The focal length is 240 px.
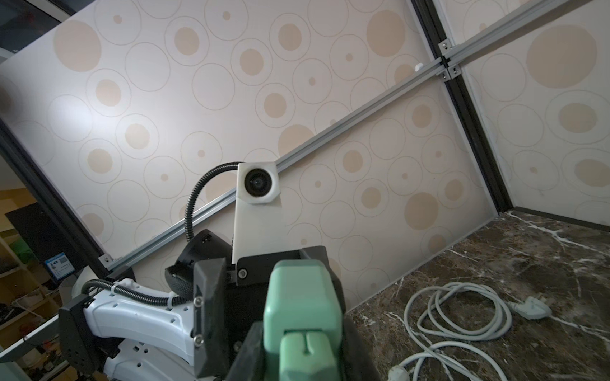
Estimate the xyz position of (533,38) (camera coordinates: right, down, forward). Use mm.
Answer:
(430, -268, 464)

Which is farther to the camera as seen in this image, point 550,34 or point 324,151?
point 324,151

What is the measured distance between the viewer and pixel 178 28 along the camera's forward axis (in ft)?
1.928

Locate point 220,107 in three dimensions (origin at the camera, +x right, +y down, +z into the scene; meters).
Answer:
(-0.216, -0.198, 0.619)

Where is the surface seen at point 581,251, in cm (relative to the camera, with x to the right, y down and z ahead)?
(52.3, 10.8, 45.6)

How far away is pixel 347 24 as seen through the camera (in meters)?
0.626

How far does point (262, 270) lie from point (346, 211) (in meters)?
0.523

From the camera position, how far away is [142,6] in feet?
1.885

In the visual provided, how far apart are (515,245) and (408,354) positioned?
13.51 inches

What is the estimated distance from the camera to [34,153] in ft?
1.933

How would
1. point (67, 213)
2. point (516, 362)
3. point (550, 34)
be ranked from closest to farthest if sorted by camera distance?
1. point (516, 362)
2. point (550, 34)
3. point (67, 213)

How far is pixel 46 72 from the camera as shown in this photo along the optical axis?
571 millimetres

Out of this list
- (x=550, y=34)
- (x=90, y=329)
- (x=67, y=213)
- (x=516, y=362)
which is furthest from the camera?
(x=67, y=213)

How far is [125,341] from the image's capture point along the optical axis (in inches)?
13.02

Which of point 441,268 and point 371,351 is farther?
point 441,268

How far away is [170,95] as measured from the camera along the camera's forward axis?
604mm

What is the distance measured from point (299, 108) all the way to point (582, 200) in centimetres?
65.7

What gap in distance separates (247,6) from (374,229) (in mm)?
635

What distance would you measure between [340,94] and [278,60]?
17.8 cm

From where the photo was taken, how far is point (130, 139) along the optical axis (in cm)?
60.8

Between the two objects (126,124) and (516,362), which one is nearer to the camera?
(516,362)

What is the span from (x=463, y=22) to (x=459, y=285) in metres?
0.559

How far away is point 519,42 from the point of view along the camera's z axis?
48.6 cm
